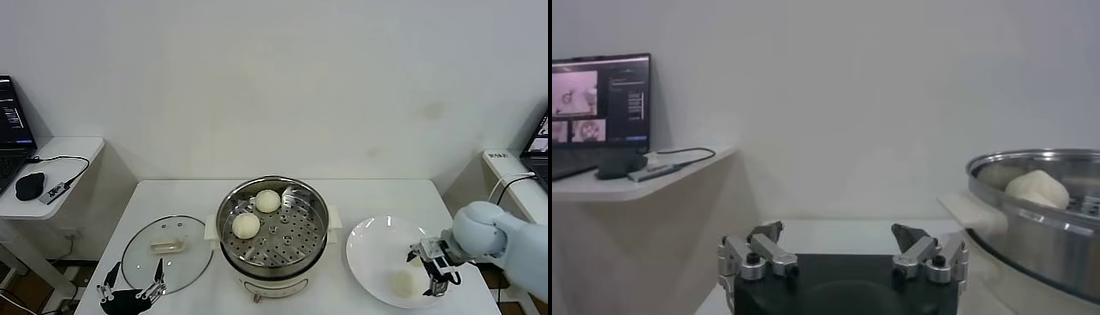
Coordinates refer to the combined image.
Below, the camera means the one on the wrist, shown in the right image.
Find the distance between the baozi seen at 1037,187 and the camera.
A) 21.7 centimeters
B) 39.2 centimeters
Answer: B
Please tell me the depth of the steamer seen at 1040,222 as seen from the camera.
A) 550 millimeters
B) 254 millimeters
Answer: B
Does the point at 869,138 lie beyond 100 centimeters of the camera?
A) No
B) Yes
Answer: A
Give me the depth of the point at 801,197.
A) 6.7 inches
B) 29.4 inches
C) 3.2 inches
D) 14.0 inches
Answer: B
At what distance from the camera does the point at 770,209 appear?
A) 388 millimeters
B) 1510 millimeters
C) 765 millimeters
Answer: C
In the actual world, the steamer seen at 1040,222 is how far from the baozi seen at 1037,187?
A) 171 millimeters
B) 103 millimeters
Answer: A
